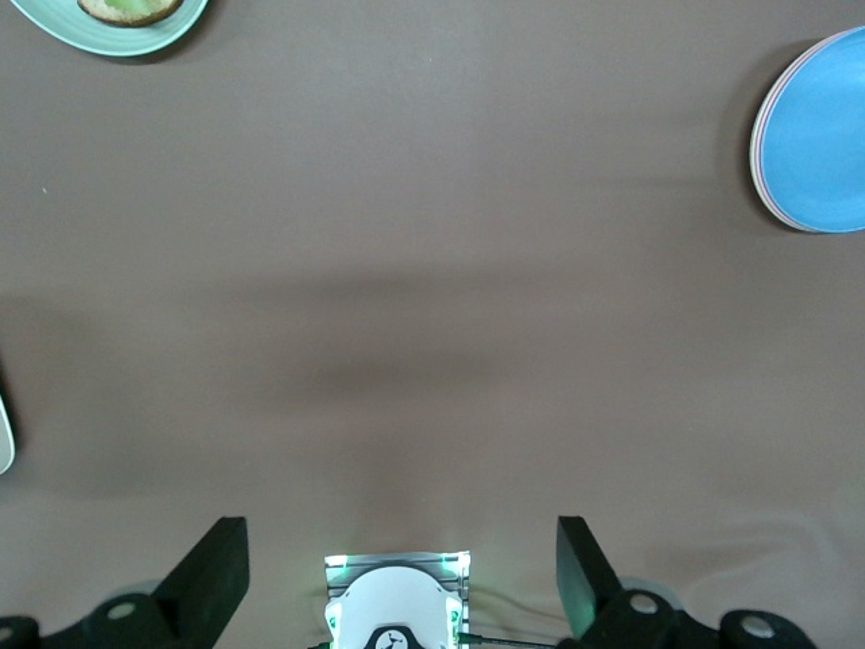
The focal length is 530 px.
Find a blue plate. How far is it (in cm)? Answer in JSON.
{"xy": [808, 129], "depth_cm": 54.3}
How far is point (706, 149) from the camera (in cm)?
55.1
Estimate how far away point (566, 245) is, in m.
0.575
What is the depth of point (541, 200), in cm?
55.7
